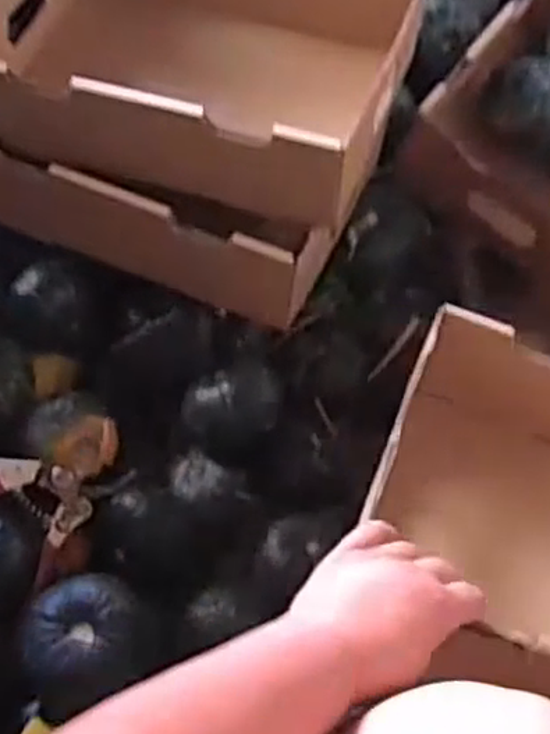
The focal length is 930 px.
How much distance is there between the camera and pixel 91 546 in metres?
0.79

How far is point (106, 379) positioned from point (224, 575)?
223 millimetres

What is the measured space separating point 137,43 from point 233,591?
20.18 inches

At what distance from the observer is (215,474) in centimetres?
84.4

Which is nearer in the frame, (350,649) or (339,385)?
(350,649)

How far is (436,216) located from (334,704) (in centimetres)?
63.4

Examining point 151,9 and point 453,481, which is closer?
point 453,481

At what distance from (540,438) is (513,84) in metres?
0.46

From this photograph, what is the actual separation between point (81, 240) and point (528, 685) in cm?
54.1

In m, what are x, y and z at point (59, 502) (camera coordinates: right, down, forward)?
(-0.183, 0.115, 0.778)

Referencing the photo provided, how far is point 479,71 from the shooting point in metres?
1.06

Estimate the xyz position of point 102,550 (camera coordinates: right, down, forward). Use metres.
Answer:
(-0.150, 0.159, 0.791)

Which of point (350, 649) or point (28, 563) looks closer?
point (350, 649)

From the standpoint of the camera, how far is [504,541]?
772 millimetres

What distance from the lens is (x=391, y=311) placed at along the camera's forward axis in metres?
0.96

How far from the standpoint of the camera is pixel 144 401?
0.87m

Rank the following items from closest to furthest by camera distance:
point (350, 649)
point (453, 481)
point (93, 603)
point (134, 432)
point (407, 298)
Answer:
point (350, 649)
point (93, 603)
point (453, 481)
point (134, 432)
point (407, 298)

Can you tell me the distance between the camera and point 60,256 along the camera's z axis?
859 millimetres

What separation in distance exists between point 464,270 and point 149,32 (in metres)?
0.38

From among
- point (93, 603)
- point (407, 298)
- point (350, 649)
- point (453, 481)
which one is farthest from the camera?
point (407, 298)

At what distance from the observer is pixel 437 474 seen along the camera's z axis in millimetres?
782

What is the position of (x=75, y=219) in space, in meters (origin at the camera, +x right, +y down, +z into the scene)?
(-0.178, -0.130, 0.841)

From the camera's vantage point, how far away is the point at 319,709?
424mm
